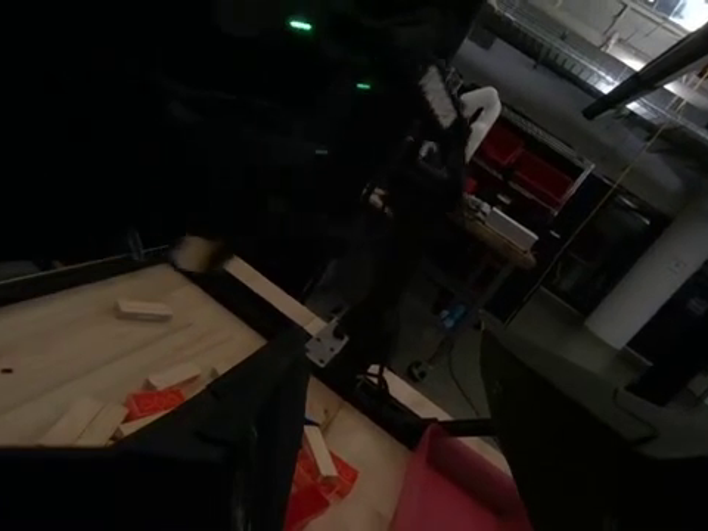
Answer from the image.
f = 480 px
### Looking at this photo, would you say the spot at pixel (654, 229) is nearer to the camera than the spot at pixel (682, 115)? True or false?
false

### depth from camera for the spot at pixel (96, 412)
~49 centimetres

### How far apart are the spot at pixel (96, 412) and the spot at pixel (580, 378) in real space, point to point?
~53 centimetres

